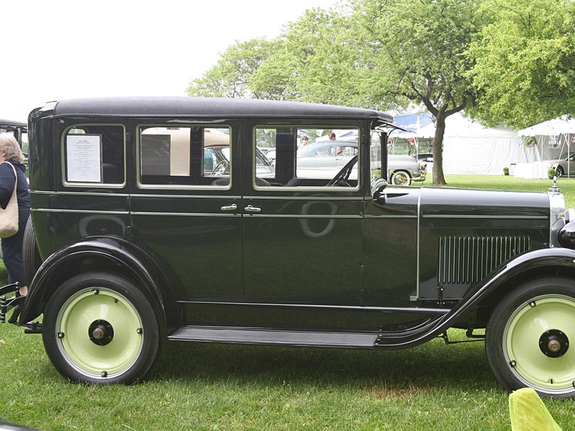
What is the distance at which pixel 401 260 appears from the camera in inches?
187

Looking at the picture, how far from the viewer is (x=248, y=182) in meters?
4.86

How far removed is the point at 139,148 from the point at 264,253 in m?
1.28

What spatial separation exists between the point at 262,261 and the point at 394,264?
1019mm

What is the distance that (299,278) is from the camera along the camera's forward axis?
192 inches

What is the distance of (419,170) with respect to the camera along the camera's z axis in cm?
2406

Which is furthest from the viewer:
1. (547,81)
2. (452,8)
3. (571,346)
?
(452,8)

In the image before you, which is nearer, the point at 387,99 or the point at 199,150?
the point at 199,150

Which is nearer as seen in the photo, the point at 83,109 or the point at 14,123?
the point at 83,109

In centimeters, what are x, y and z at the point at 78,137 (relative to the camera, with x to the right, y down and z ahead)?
(-164, -62, 508)

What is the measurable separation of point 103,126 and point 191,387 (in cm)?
215

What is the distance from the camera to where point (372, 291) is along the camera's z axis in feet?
15.7

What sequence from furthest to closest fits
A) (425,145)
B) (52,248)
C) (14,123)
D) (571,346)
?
(425,145)
(14,123)
(52,248)
(571,346)

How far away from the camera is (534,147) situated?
36.2 meters

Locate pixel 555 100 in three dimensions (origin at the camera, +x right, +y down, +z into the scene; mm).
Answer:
(9133, -3921, 21110)

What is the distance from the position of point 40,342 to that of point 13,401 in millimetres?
1581

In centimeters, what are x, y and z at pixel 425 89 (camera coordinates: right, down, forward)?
(589, -537, 2673)

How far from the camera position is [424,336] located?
4.50 m

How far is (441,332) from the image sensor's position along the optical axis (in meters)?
4.48

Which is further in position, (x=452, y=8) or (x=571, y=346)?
(x=452, y=8)

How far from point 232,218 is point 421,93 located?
23379mm

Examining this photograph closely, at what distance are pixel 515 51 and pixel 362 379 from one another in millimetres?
19080

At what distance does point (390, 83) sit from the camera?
2579 centimetres
